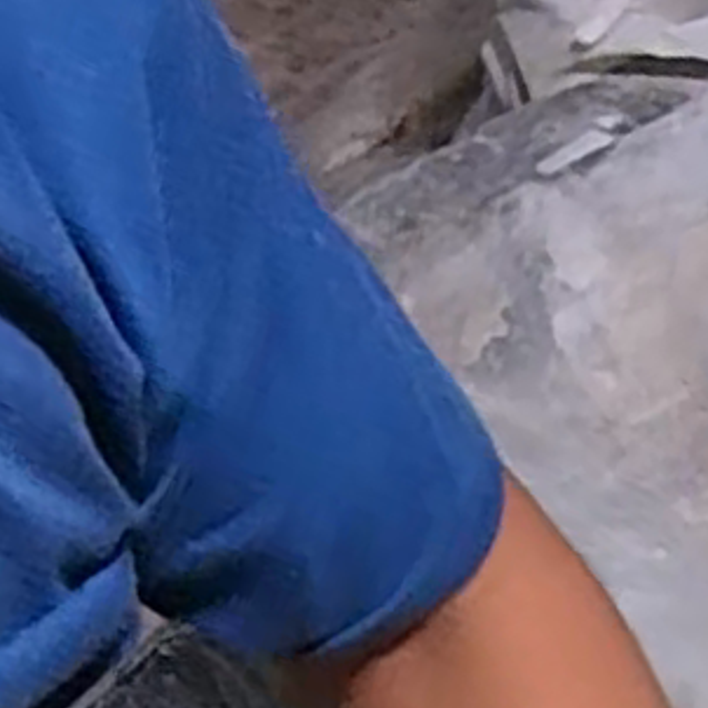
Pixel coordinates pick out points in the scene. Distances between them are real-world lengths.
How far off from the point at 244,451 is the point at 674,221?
1.04 m

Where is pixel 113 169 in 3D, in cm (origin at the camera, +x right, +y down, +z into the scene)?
(-4.6, -3.5, 27.9)

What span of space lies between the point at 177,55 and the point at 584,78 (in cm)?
109.6

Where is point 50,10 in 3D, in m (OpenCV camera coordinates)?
(-0.056, -0.064, 0.269)

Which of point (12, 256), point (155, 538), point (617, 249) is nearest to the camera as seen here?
point (12, 256)

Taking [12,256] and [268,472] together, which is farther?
[268,472]

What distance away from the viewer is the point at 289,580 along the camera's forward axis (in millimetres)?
377

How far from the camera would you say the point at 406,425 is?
0.38 m

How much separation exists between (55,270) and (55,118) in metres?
0.03

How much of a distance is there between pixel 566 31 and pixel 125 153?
1.13m

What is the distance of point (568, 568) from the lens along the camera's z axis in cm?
43.5

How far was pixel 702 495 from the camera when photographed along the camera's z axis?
1368mm

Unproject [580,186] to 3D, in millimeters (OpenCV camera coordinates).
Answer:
(205, -151, 1302)

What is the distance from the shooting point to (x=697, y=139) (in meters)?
1.34

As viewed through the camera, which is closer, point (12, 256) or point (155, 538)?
point (12, 256)

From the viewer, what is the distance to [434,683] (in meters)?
0.42

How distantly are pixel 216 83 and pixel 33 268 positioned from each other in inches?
2.38

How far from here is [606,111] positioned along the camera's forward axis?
132.1cm

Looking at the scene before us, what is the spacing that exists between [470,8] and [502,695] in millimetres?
1754

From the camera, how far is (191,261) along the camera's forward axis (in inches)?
12.12

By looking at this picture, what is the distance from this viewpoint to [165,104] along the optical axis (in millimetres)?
290

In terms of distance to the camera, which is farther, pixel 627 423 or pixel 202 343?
pixel 627 423

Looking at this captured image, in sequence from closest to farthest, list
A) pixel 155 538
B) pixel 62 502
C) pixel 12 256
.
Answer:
pixel 12 256, pixel 62 502, pixel 155 538
